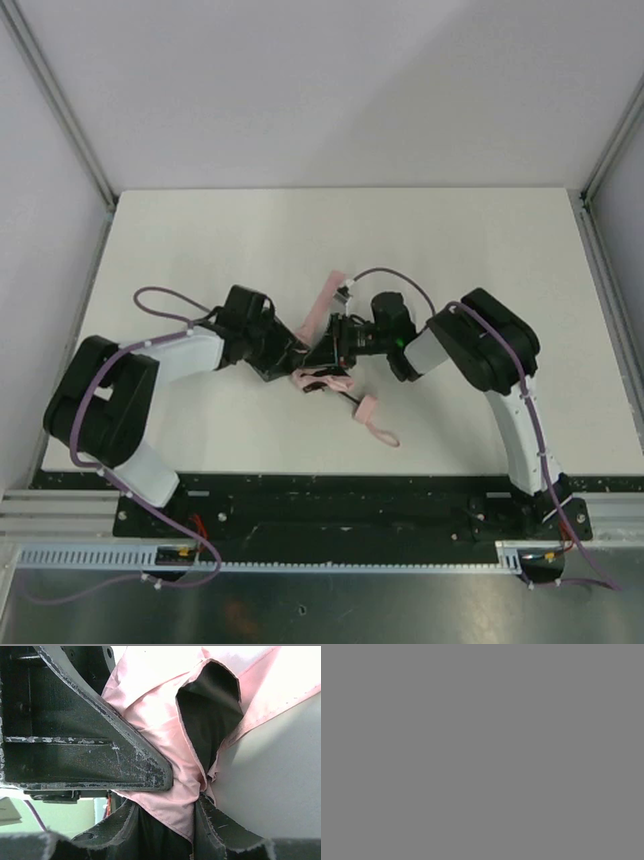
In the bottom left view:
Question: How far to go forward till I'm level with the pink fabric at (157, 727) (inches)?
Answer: 0.2 inches

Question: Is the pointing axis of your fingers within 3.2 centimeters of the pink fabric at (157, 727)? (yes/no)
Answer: no

